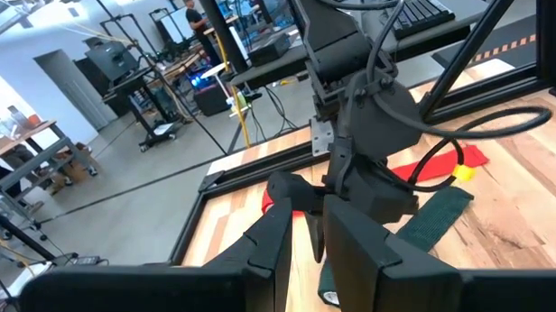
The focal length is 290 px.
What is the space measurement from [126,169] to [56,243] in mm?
1340

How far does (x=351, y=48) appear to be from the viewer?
1.016ft

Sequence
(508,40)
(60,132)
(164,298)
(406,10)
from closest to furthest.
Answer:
(164,298)
(406,10)
(508,40)
(60,132)

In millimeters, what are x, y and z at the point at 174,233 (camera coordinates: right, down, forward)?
(-832, 623, 2360)

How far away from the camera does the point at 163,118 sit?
185.45 inches

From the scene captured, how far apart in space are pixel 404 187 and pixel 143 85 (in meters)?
4.49

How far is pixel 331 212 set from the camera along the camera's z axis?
90 millimetres

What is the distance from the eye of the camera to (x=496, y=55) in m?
1.93

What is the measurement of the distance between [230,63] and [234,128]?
2676mm

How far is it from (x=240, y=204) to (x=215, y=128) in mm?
3495

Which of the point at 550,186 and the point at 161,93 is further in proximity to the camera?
the point at 161,93

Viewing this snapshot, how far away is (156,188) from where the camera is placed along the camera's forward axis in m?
3.25

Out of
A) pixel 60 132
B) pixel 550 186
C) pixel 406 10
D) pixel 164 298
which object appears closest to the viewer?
pixel 164 298

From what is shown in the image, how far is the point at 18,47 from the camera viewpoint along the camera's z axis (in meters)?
4.50

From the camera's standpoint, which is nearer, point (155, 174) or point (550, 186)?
point (550, 186)

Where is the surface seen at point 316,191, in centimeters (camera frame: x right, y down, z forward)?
(4.3, 3.9, 32.2)

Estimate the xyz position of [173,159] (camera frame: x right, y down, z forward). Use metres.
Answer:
(-1.326, 0.041, 3.749)

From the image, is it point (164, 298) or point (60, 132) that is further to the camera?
point (60, 132)

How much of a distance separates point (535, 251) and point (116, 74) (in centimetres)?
444.6

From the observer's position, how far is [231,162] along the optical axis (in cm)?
79.9

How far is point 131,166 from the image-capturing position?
4.26 meters

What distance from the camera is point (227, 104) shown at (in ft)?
14.02

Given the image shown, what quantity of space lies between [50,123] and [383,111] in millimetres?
5248
